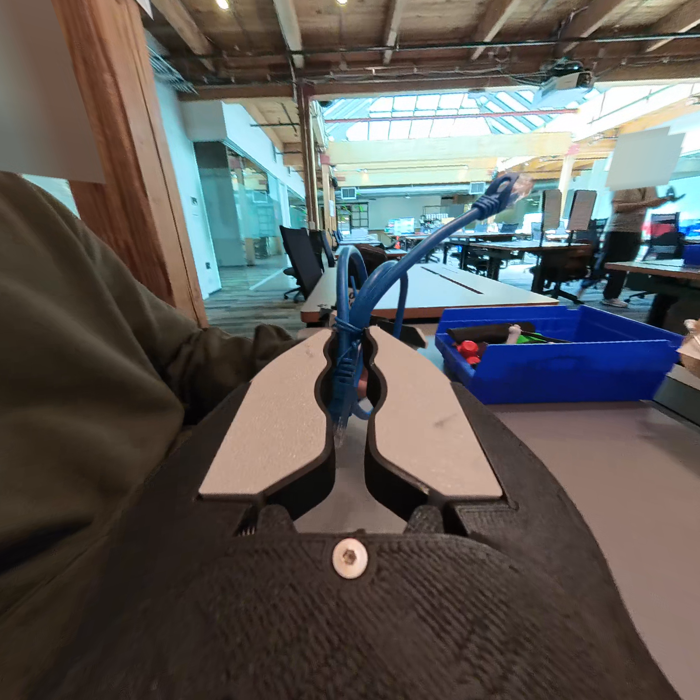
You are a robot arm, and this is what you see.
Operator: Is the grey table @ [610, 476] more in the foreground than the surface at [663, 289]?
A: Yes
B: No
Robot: A
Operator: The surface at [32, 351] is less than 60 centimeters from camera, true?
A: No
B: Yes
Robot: B
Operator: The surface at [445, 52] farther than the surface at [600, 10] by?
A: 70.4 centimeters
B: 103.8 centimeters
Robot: A
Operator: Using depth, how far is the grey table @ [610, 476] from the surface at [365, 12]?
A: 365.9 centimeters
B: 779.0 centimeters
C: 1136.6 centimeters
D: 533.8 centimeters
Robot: D
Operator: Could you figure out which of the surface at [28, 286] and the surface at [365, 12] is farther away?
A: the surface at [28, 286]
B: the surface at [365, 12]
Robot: B
